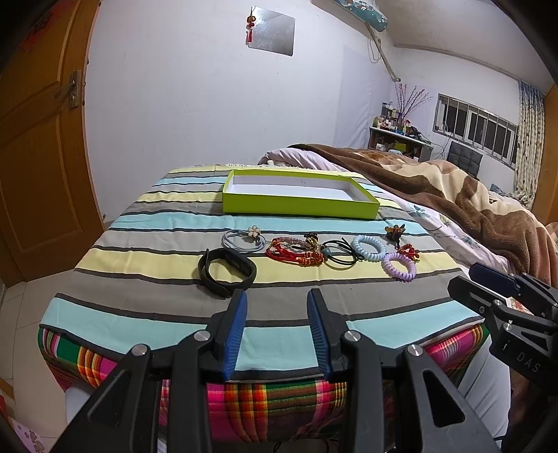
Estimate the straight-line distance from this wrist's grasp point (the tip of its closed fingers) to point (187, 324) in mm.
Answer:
92

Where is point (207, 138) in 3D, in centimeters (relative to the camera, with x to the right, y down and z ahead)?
(-44.7, -66.9, 125.0)

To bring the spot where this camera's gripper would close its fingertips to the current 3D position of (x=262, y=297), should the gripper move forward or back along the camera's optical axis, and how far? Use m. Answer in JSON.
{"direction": "forward", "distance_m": 0.072}

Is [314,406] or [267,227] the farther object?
[267,227]

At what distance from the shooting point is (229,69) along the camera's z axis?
1052mm

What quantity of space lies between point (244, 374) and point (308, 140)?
6.238ft

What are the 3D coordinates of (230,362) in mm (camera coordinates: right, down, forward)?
(-18, 48, 72)

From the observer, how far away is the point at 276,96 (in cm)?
134.4

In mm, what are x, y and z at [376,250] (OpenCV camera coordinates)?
(148, 15, 290)

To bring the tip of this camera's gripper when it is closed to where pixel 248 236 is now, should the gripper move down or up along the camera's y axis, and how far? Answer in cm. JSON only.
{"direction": "up", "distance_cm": 3.9}

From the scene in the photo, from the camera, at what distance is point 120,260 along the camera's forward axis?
0.220 m

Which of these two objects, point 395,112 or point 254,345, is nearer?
point 254,345

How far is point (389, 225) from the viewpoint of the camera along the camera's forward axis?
1.173 ft

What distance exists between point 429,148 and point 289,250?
2.625 m

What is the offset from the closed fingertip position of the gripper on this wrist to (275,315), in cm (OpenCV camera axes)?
(0.0, 3.4, 5.4)

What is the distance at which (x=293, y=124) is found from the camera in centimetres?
157.1

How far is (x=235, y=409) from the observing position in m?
0.116

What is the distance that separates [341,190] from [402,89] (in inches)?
107.74

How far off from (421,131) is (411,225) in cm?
256.1

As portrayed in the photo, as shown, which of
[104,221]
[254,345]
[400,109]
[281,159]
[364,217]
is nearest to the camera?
[254,345]

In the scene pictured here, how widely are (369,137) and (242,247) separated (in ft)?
8.541

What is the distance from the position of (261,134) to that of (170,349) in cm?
161.8

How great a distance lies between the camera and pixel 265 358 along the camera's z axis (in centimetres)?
14.7

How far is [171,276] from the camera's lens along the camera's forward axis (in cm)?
21.4

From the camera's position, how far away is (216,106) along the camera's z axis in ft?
3.809

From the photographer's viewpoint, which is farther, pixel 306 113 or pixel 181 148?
pixel 306 113

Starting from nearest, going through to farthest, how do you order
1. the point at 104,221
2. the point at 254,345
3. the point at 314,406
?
the point at 314,406, the point at 254,345, the point at 104,221
